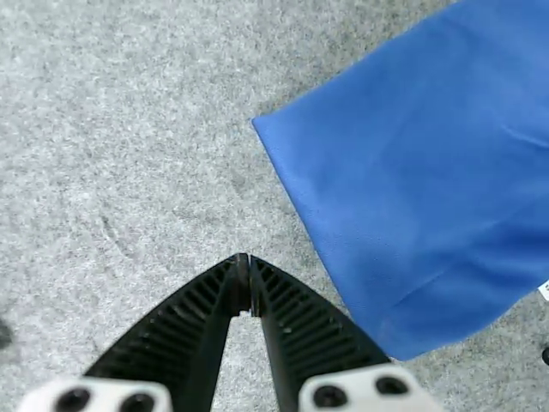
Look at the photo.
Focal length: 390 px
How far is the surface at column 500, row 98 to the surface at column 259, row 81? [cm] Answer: Approx. 12.0 centimetres.
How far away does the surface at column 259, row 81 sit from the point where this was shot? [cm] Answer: Approx. 20.1 centimetres.
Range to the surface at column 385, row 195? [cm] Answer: Approx. 20.3 centimetres.
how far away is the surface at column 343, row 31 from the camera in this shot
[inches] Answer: Approx. 7.7 inches.
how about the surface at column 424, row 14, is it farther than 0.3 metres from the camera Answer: Nope.
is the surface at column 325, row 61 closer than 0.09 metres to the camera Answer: Nope.
